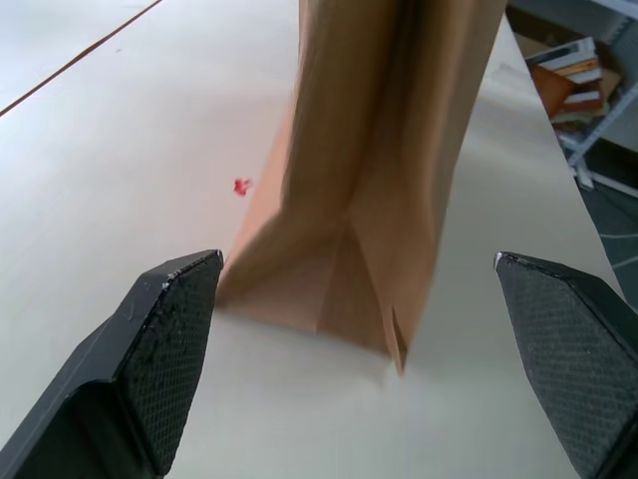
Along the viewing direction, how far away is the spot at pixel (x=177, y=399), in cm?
I'd estimate 7.0cm.
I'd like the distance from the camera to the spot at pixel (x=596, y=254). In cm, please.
Close to 27.2cm.
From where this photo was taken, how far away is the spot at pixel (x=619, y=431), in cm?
Depth: 6.2cm.
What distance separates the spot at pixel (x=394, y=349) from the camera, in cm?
Around 18.2cm.
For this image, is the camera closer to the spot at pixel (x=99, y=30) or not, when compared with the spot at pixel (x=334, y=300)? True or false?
false
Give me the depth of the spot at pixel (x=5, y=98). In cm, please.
22.2cm.
